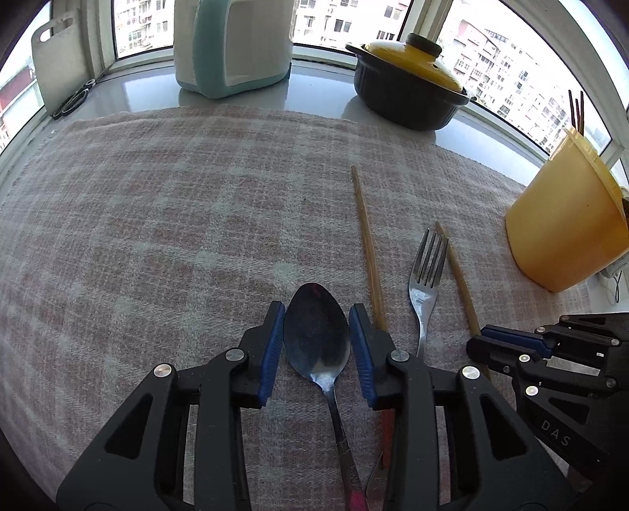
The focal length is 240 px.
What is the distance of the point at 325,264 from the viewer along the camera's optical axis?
147 millimetres

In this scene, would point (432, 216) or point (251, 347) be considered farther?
point (432, 216)

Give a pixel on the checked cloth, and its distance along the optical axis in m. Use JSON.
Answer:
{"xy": [157, 236], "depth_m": 0.135}

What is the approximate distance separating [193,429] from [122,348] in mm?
60

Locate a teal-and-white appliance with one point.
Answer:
(232,43)

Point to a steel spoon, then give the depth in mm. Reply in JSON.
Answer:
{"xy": [317, 334], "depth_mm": 117}

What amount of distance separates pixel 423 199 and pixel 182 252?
0.637 feet

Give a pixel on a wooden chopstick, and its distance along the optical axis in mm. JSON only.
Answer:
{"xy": [368, 244], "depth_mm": 157}

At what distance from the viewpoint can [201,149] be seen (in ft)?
0.594

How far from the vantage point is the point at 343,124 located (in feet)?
0.773

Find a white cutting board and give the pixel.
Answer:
(59,63)

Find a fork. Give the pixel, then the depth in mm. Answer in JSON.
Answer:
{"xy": [427, 283], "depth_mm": 152}

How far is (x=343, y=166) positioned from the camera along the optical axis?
0.198 m

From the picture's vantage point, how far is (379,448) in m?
0.095

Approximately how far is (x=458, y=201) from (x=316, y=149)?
0.483 ft

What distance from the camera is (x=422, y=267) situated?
159mm

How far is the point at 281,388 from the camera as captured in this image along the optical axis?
107 mm

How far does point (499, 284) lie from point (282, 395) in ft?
0.632

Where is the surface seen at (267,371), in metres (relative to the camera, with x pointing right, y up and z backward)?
(-0.017, -0.043, -0.076)

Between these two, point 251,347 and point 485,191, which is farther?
point 485,191

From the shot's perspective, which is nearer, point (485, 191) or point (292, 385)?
point (292, 385)

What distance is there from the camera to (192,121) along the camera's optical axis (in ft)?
0.662

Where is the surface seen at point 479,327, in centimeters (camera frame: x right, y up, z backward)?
(12.2, -5.9, -14.3)
